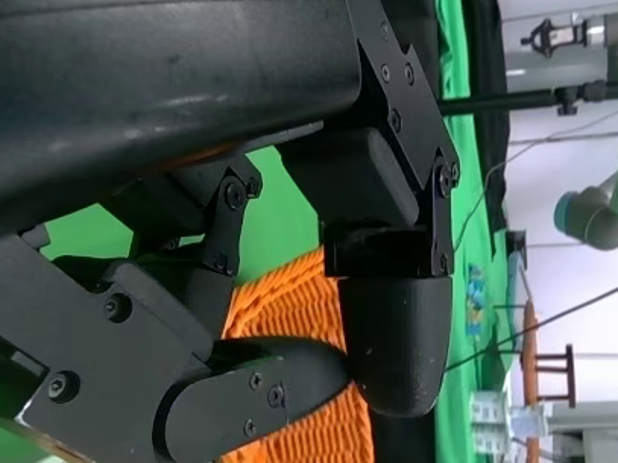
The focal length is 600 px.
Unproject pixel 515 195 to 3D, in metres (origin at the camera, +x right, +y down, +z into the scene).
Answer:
(0.686, -0.122, 1.920)

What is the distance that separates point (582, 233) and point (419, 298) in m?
1.441

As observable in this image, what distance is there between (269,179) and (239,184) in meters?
0.333

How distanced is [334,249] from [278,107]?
5.7 centimetres

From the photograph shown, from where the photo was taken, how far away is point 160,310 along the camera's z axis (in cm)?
9.6

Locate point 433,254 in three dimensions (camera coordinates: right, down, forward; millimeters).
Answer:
(27, 5, 128)

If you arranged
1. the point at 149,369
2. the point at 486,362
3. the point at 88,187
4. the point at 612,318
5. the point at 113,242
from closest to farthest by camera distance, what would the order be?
the point at 88,187
the point at 149,369
the point at 113,242
the point at 486,362
the point at 612,318

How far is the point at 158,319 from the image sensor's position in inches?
3.74

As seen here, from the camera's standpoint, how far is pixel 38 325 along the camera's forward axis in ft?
0.259

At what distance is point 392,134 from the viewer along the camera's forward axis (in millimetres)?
115

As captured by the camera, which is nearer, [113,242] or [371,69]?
[371,69]

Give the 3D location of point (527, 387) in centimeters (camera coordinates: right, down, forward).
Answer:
(37.1, 26.5, 96.1)

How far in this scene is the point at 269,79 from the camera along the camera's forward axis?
0.272 ft

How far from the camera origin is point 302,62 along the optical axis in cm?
8.8

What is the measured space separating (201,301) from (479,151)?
98.7cm

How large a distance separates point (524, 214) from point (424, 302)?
193.8cm

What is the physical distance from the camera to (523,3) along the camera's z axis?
1.750m

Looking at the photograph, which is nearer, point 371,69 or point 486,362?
point 371,69

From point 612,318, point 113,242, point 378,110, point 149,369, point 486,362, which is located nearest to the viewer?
point 149,369

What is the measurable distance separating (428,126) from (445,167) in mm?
12

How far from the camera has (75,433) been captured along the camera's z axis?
83 mm

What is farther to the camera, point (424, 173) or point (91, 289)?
point (424, 173)

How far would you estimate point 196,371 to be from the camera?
0.101m
